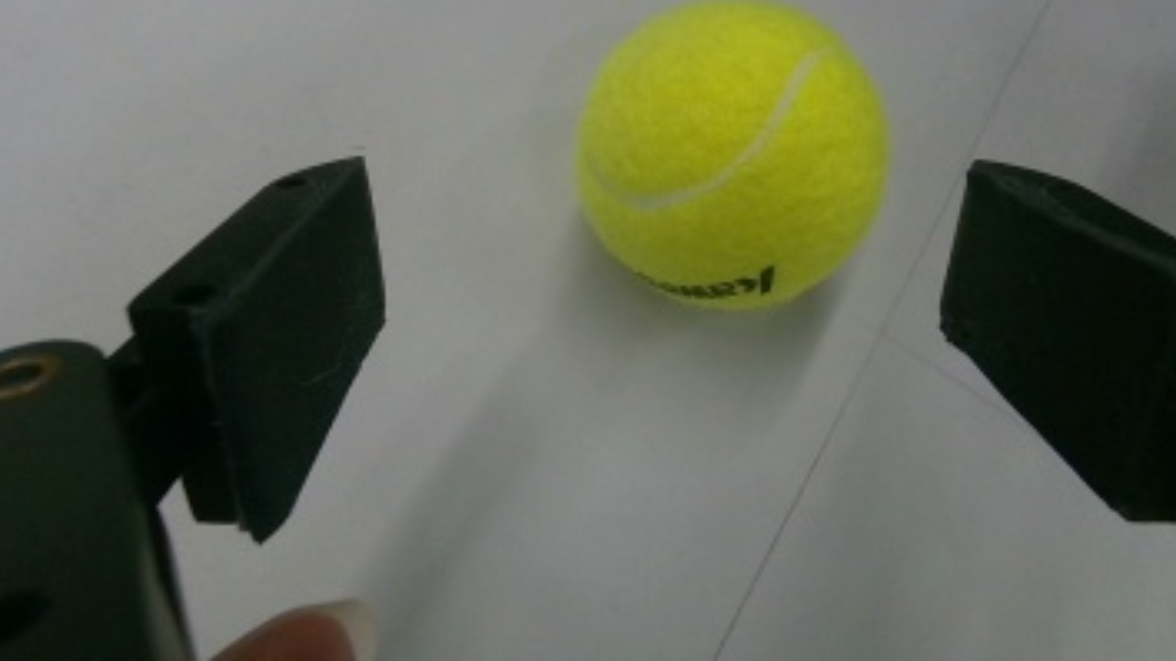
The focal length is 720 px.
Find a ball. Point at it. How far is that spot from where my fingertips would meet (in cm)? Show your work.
Where the fingertips would meet: pixel (649, 231), depth: about 10.8 cm
Ball: pixel (732, 151), depth: about 12.9 cm
Ahead = object depth - fingertip depth = 12.9 - 10.8 = 2.1 cm
Right of the fingertips: about 1.6 cm
Down from the fingertips: about -1.5 cm
Distance = sqrt(ahead^2 + right^2 + down^2) = sqrt(2.1^2 + 1.6^2 + (-1.5)^2) = 3.0 cm
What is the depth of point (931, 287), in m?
0.19
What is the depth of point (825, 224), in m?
0.14
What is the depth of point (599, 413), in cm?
16.4
